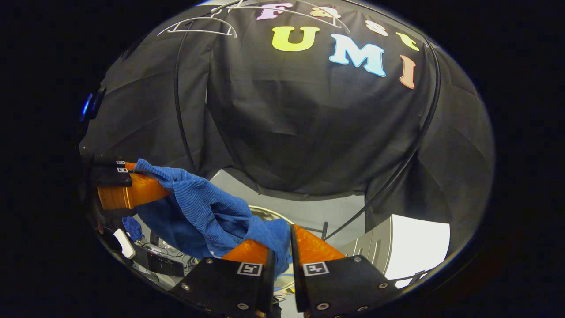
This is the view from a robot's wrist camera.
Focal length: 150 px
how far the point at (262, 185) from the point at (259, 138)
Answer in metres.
Roughly 0.484 metres.

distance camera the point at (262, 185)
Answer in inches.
It's roughly 47.2 inches from the lens.

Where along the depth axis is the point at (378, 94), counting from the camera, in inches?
The point at (378, 94) sits about 23.8 inches away.

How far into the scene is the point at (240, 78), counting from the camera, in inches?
I'd estimate 28.0 inches.

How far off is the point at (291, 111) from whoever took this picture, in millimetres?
Roughly 788 millimetres from the viewpoint.

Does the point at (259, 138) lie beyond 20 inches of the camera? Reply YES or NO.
YES.

